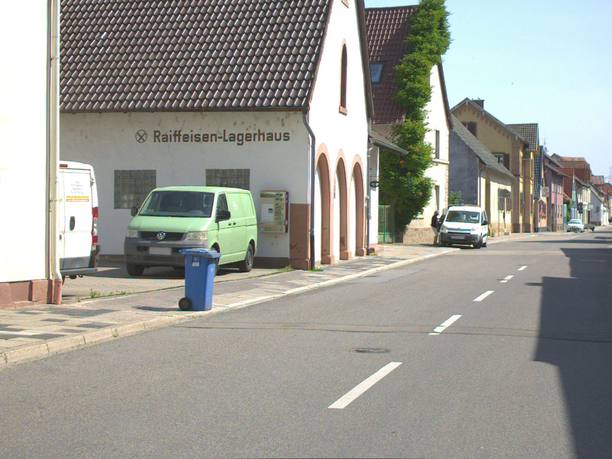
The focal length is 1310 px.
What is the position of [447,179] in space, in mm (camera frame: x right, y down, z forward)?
(6834, -2375, 63079)

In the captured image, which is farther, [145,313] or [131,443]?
[145,313]

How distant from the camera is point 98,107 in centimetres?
3355

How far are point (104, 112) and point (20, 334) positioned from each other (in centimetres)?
1925

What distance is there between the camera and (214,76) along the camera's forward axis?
33.5 metres

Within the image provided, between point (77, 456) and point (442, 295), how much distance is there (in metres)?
16.4

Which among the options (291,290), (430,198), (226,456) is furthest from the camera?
(430,198)

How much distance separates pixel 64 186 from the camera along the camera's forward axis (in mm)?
18632

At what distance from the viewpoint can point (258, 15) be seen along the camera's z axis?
35079mm

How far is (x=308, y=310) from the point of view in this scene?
20454mm

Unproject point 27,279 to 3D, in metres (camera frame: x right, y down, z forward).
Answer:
(-3.80, 0.67, 17.96)

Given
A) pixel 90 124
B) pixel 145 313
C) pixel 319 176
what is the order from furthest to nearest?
pixel 90 124 > pixel 319 176 > pixel 145 313

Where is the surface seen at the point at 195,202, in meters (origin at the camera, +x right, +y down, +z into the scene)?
(-2.61, -0.64, 30.83)

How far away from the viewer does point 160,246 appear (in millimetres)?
27273

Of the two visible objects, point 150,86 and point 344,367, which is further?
point 150,86

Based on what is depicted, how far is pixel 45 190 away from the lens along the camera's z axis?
18373 mm

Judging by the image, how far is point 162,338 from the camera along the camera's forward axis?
15525 millimetres

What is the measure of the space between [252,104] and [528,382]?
21021 millimetres

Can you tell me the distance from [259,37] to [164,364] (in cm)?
2226

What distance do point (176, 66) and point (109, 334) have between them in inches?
774

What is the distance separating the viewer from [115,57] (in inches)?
1388

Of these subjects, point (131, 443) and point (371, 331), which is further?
point (371, 331)

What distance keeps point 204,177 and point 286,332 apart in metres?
17.5
